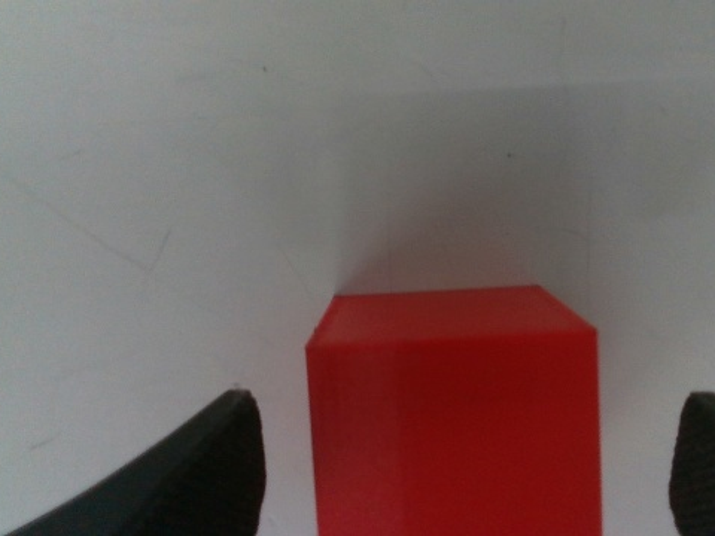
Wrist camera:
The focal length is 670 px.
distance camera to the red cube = 11cm
